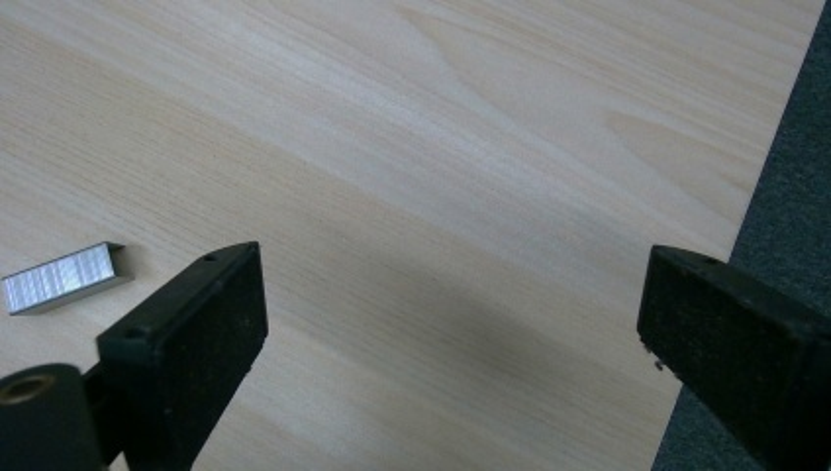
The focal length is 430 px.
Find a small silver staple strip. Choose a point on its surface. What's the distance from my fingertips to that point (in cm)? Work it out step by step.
Where the fingertips would meet: at (448, 260), depth ≈ 11.2 cm
Small silver staple strip: at (79, 273), depth ≈ 13.3 cm
Forward = object depth - fingertip depth = 13.3 - 11.2 = 2.1 cm
Right of the fingertips ≈ -11.4 cm
Down from the fingertips ≈ 0.6 cm
Distance = √(forward² + right² + down²) = √(2.1² + (-11.4)² + 0.6²) = 11.6 cm
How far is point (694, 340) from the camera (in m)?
0.078
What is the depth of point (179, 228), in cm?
14.6
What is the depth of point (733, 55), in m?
0.156
